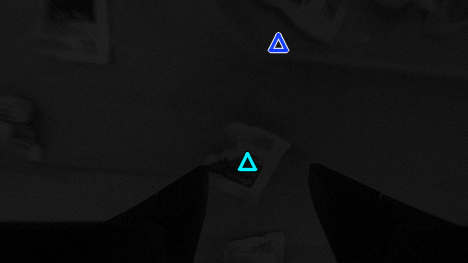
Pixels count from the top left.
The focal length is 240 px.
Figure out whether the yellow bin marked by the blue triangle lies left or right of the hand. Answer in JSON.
{"estimate": "right"}

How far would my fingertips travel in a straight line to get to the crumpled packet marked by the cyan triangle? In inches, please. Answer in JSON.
{"estimate_in": 1.9}

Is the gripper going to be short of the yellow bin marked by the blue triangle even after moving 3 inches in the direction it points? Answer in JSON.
{"estimate": false}

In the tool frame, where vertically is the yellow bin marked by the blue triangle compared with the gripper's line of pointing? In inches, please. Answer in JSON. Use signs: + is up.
{"up_in": 2.2}

